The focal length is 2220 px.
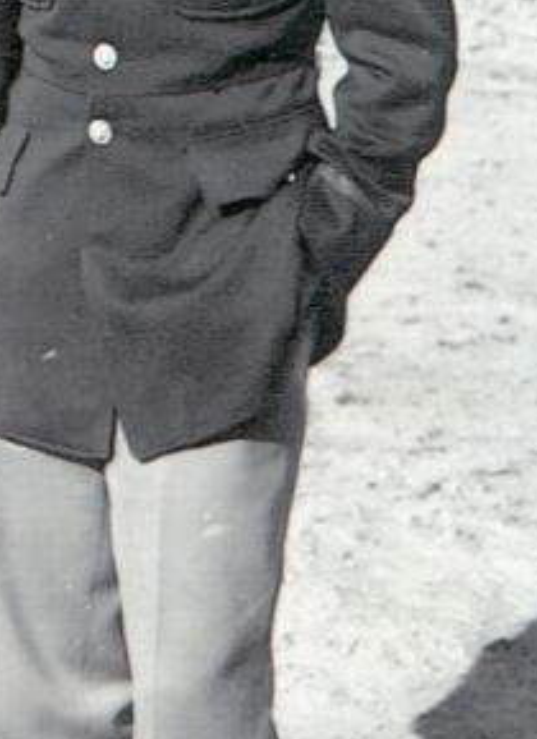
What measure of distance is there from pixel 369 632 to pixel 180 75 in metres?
1.69

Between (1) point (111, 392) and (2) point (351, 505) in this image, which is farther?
(2) point (351, 505)

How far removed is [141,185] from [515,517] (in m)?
2.14

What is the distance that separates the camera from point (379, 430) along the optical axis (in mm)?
4577

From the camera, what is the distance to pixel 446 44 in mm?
2160

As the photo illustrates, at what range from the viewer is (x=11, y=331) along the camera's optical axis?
2.31m

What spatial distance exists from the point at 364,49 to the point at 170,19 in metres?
0.19

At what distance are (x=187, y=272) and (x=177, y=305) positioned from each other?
0.11 feet

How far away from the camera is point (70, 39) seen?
88.3 inches

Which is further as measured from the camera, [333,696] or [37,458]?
[333,696]

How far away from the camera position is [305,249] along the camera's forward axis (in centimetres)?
221

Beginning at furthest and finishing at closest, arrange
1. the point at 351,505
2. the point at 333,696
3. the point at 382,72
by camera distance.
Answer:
the point at 351,505 > the point at 333,696 > the point at 382,72

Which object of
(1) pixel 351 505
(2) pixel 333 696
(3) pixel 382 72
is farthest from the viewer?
(1) pixel 351 505

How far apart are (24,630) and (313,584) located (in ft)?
5.06

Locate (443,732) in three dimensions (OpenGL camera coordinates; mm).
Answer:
(265, -552, -3447)

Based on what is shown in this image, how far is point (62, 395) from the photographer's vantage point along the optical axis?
7.40 feet

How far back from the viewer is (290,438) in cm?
225

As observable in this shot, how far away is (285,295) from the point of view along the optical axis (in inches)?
86.7

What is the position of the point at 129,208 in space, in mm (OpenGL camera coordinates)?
(-139, 161, -2217)

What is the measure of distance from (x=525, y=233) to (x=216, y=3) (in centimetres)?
395

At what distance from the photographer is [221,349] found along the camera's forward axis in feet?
7.18

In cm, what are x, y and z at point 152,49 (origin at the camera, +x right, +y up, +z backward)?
(-11, 32, -219)

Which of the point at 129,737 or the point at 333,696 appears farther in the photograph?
the point at 333,696
